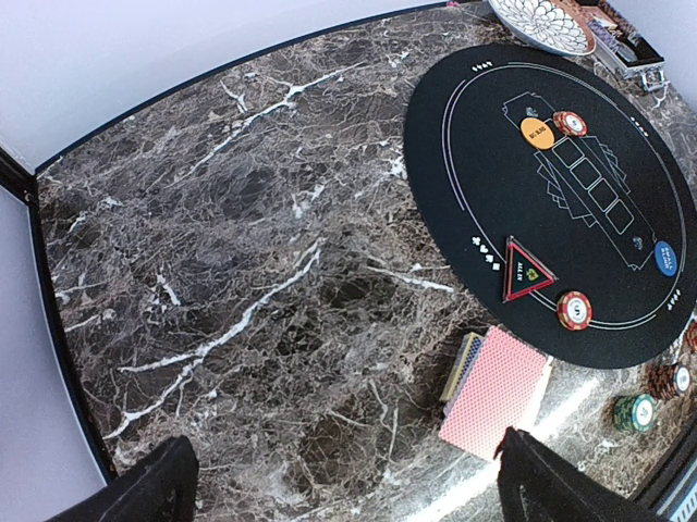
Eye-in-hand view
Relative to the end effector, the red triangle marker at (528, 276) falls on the right.
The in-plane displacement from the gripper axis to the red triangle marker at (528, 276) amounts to 19 cm right and 7 cm down.
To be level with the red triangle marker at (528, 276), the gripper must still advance 25 cm.
